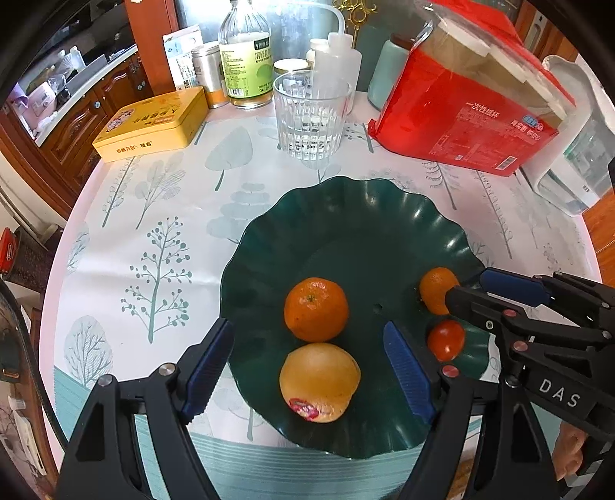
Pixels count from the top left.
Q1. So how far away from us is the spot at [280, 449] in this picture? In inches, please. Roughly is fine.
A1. Close to 6 in.

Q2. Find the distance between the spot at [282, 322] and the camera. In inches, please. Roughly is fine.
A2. The spot at [282, 322] sits about 7 in away.

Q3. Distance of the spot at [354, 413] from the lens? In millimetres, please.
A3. 154 mm or so.

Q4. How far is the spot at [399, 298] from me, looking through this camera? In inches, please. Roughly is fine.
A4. 8 in.

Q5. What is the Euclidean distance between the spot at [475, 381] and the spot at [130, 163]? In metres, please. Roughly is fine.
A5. Straight line: 0.42 m.

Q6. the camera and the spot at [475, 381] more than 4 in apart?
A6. no

